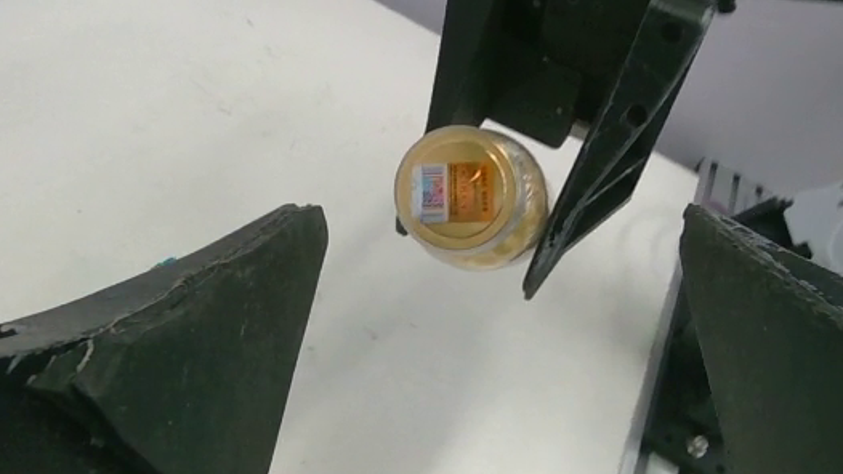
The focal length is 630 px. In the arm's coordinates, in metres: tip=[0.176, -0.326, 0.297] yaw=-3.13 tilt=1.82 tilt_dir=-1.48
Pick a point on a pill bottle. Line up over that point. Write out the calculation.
Pill bottle: at (470, 199)
Spot straight below the gripper: below the picture
Gap right in the picture ~ -0.002 m
Gap up in the picture ~ 0.033 m
Picture right, in the arm's axes = (cos(yaw), sin(yaw)) = (cos(-3.13), sin(-3.13)) = (-1.000, -0.012)
Picture up, in the arm's axes = (-sin(yaw), cos(yaw)) = (0.012, -1.000)
Move = gap right * picture right + gap up * picture up = -0.002 * (-1.000, -0.012) + 0.033 * (0.012, -1.000) = (0.002, -0.033) m
New position = tip + move = (0.176, -0.326) + (0.002, -0.033) = (0.178, -0.359) m
Length of the move = sqrt(0.002**2 + (-0.033)**2) = 0.033 m
Lined up before the move (within 0.02 m)? 0.033 >= 0.02, so no
